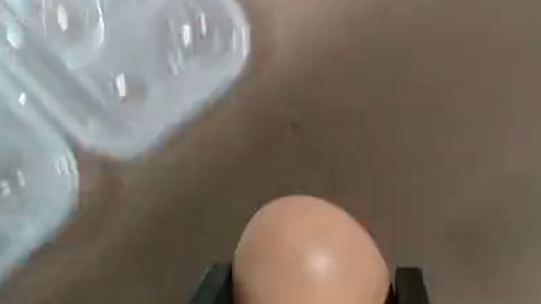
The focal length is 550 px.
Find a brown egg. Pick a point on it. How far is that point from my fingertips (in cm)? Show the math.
Where the fingertips would meet: pixel (317, 291), depth ≈ 15.6 cm
Brown egg: pixel (311, 269), depth ≈ 13.5 cm
Forward = object depth - fingertip depth = 13.5 - 15.6 = -2.1 cm
Right of the fingertips ≈ -0.1 cm
Down from the fingertips ≈ -1.2 cm
Distance = √(forward² + right² + down²) = √((-2.1)² + (-0.1)² + (-1.2)²) = 2.4 cm
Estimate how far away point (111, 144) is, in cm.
30.0
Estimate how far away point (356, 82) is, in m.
0.318
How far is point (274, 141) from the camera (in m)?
0.318
